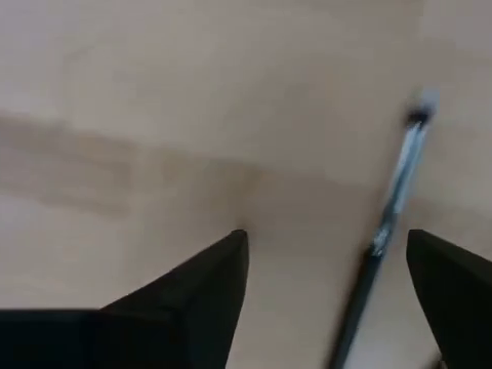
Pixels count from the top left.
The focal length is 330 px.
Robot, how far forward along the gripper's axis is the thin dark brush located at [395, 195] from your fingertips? ~1.2 cm
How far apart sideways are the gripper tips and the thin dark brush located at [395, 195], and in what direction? 2.5 cm right
